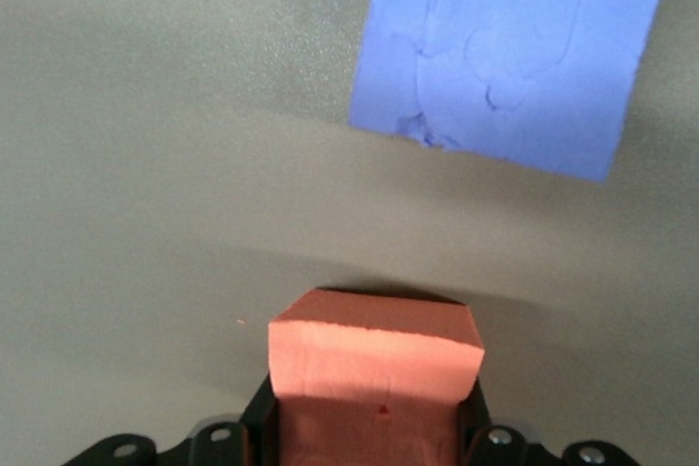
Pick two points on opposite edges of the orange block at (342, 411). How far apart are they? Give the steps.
Actual size ≈ 4.6 cm
Endpoints: (281, 407), (455, 421)
Size in the image = √((455 - 281)² + (421 - 407)²) = 175 px
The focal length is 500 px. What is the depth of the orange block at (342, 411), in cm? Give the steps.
Distance = focal length · actual size / size in the image = 500 · 4.6 / 175 = 13.1 cm
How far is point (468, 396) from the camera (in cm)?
13.8
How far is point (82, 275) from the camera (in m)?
0.20
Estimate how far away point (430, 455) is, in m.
0.13
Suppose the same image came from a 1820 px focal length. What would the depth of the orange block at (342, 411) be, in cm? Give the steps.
Distance = focal length · actual size / size in the image = 1820 · 4.6 / 175 = 47.8 cm
